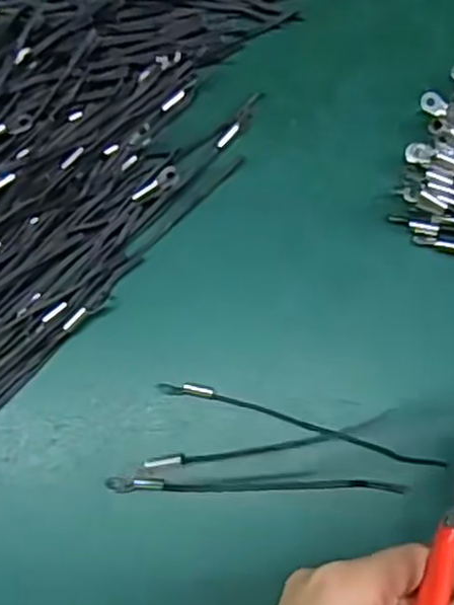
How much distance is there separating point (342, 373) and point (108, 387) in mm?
102

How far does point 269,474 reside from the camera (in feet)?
0.99

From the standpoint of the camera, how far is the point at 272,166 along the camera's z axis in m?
0.34

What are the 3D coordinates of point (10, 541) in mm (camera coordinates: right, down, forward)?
(-92, 103, 305)

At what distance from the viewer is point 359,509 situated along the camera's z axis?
0.30 meters

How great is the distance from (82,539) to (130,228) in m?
0.14

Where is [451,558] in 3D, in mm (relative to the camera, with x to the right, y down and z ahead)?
(73, 84, 226)

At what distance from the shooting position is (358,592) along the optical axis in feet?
0.75

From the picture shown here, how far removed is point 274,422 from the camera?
31.3 cm

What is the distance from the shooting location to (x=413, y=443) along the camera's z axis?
0.30 meters

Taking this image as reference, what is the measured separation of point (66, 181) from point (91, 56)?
2.33 inches

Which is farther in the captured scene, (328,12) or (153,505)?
(328,12)

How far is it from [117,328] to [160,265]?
1.34 inches

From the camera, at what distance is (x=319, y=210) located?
0.33 metres

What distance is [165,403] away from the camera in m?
0.32

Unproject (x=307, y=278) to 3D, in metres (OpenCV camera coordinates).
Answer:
(0.036, -0.009, 0.324)

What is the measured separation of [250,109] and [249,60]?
2.4 cm

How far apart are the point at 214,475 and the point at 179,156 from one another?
143mm

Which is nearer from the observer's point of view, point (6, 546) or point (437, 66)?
point (6, 546)

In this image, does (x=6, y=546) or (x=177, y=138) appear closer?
(x=6, y=546)

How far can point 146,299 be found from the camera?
1.068 feet
